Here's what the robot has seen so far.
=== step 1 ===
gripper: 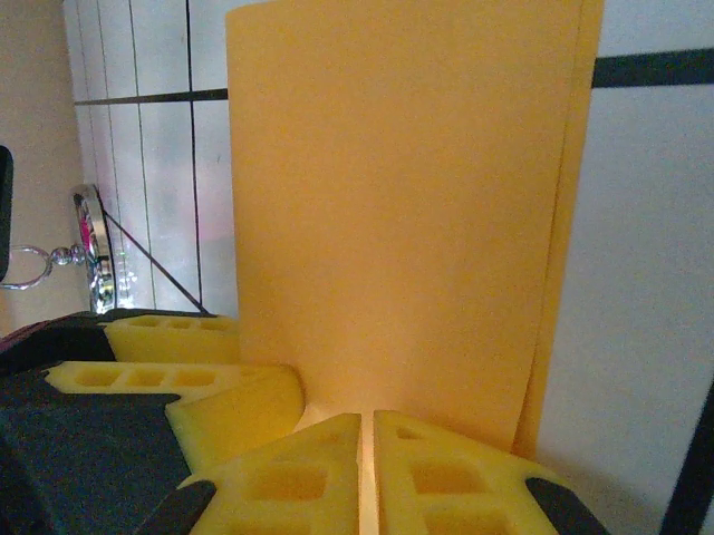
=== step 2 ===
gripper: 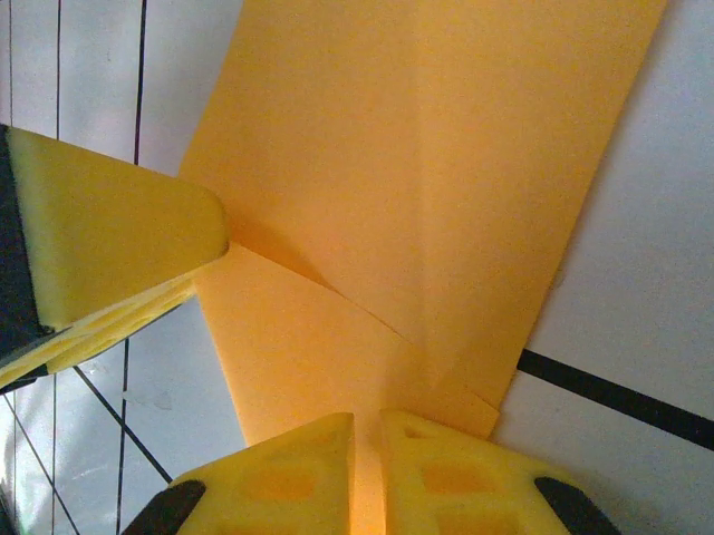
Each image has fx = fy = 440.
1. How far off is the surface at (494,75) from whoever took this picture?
Its depth is about 7.6 cm.
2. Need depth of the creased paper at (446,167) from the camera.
About 8.3 cm from the camera.
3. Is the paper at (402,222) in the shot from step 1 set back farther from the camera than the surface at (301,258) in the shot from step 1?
no
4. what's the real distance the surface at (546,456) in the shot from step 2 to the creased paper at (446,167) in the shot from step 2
roughly 5.4 cm
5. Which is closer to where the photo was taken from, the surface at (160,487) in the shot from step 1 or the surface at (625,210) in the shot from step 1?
the surface at (625,210) in the shot from step 1
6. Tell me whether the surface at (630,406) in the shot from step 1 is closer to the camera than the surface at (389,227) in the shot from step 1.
yes
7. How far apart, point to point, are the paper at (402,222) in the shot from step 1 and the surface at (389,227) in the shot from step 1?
Roughly 0.4 cm.
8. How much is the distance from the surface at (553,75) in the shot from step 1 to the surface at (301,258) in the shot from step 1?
Close to 7.9 cm.
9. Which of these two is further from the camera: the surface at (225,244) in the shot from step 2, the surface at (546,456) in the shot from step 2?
The surface at (225,244) in the shot from step 2 is the more distant one.
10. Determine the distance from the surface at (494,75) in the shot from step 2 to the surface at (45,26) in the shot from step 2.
Roughly 26.9 cm in a straight line.
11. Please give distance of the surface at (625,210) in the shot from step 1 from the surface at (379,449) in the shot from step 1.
That's roughly 5.2 cm.
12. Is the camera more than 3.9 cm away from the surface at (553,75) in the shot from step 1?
yes
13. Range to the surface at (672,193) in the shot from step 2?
Around 6.0 cm.
